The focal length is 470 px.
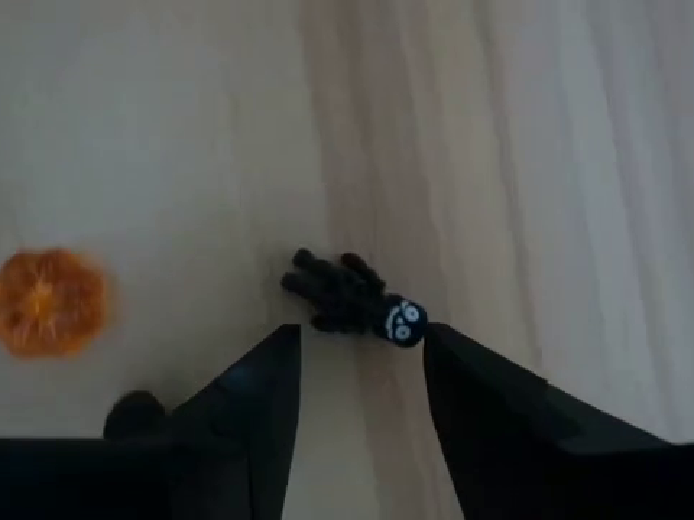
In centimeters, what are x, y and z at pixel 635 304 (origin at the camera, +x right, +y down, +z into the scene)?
(8.4, 1.3, 14.2)

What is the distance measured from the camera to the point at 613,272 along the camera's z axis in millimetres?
140

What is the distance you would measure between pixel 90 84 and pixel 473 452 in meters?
0.109

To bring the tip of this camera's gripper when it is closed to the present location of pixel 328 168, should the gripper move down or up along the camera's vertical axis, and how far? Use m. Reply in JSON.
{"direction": "up", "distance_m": 0.042}

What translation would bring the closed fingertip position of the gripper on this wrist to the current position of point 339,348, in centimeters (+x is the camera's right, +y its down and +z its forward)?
(-0.5, 0.3, 0.8)

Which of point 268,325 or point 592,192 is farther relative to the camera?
point 592,192

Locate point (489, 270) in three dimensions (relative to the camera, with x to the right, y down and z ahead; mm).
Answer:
(38, 3, 129)

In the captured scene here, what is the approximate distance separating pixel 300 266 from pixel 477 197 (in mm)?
52

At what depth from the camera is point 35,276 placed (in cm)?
9.1

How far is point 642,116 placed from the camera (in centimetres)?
14.3

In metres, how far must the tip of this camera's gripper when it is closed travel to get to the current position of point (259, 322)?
0.024

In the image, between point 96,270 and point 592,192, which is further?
point 592,192

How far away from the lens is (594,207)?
0.454 ft

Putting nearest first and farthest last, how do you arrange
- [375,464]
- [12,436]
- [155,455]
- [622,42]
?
1. [155,455]
2. [12,436]
3. [375,464]
4. [622,42]

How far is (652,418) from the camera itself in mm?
144

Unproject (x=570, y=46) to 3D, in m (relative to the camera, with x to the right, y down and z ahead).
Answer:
(0.063, -0.060, 0.136)

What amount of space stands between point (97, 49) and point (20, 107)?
21 mm

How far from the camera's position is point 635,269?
0.142 m

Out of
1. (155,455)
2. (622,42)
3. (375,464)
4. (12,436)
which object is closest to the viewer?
(155,455)

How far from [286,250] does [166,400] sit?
1.77 inches

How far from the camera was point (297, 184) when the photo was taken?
0.115 m

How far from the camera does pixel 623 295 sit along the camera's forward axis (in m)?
0.141

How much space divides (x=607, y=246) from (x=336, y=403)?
0.295 ft

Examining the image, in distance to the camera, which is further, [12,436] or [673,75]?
[673,75]

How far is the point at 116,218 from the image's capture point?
4.05 inches

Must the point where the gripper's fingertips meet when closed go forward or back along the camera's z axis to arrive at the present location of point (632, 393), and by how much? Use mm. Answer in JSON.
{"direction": "forward", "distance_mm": 33}

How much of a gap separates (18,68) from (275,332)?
0.266 feet
